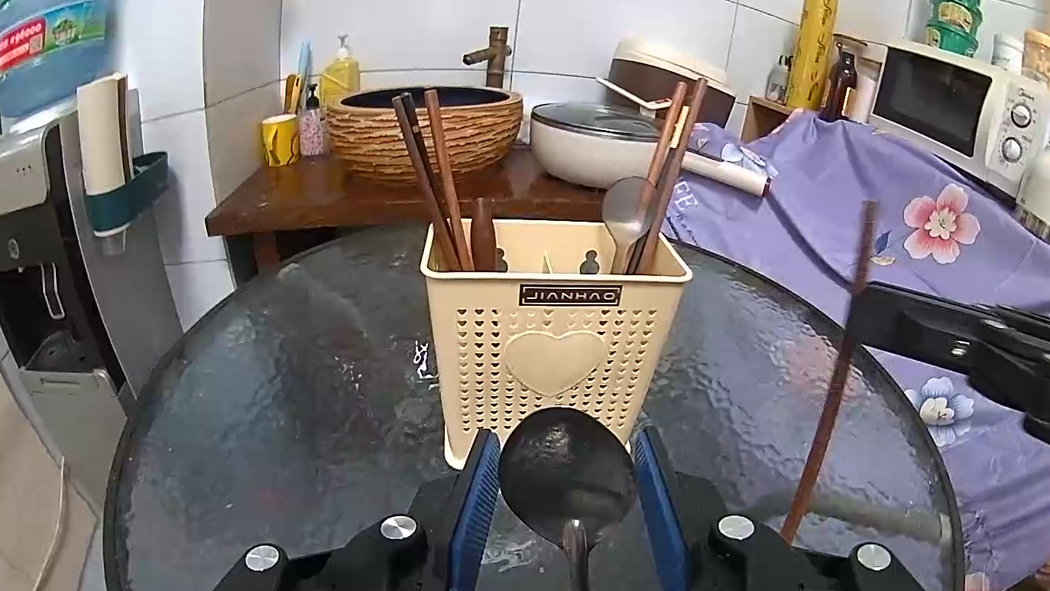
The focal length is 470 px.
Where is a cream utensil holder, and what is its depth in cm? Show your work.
Pixel: (542, 333)
Edge pixels: (435, 349), (673, 318)
Span in the image = sqrt((673 - 435)^2 + (349 - 318)^2) = 240 px
Real span: about 13.4 cm
Distance = focal length * real span / span in the image = 470 * 13.4 / 240 = 26.2 cm
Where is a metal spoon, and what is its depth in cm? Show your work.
Pixel: (628, 202)
Edge pixels: (604, 223), (650, 227)
Span in the image = sqrt((650 - 604)^2 + (227 - 223)^2) = 46 px
Real span: about 2.9 cm
Distance = focal length * real span / span in the image = 470 * 2.9 / 46 = 29.6 cm
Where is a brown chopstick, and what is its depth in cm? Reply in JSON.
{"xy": [432, 99], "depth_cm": 24.7}
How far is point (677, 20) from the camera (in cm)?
105.0
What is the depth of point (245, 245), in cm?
77.4
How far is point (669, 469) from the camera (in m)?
0.102
